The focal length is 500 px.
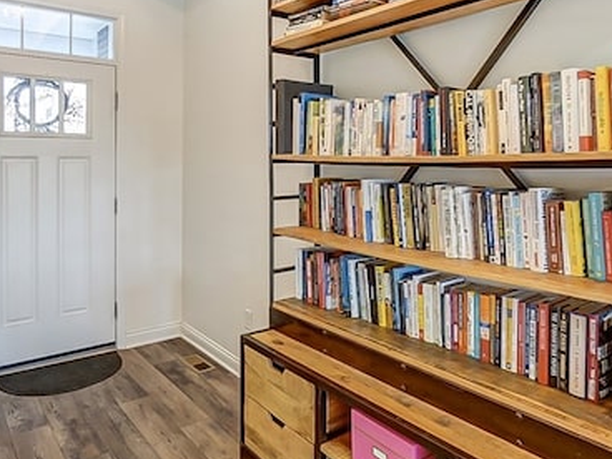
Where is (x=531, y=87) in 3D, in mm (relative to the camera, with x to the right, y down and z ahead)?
(631, -403, 1411)

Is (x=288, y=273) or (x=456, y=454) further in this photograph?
(x=288, y=273)

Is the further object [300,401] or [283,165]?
[283,165]

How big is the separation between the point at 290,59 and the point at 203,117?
987 mm

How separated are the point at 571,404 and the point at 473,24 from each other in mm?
1242

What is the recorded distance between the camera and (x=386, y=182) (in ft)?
6.44

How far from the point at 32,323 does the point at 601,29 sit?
3.33 meters

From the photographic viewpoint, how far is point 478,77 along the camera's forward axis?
1732 mm

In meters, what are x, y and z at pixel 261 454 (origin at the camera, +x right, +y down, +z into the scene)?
(-0.18, 0.88, 2.08)

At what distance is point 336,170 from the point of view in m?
2.37

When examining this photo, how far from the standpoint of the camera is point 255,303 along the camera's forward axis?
117 inches

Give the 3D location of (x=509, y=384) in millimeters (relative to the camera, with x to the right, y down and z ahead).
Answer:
(565, 427, 1476)

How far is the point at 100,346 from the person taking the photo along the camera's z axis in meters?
3.47

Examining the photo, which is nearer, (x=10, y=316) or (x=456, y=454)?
(x=456, y=454)

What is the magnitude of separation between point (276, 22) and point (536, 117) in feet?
5.46

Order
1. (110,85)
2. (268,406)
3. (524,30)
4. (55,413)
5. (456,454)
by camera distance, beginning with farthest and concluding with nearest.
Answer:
(110,85)
(55,413)
(268,406)
(524,30)
(456,454)

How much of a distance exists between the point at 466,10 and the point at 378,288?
3.41 feet

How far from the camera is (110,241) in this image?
135 inches

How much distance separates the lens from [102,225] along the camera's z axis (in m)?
3.38

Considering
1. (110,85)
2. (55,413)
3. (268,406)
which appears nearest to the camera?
(268,406)

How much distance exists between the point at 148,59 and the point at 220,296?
1.73 metres

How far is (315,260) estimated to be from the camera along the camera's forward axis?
221 centimetres

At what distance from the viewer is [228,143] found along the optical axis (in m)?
3.11
